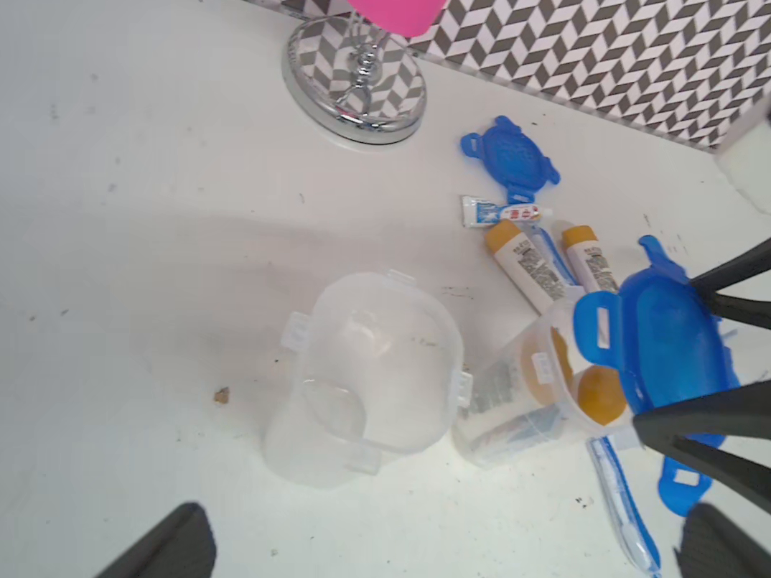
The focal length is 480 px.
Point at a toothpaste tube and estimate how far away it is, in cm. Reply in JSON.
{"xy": [484, 214], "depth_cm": 48.9}
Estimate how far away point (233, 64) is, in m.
0.451
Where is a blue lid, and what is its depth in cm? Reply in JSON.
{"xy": [518, 166], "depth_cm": 54.3}
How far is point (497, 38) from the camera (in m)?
0.592
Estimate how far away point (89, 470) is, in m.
0.266
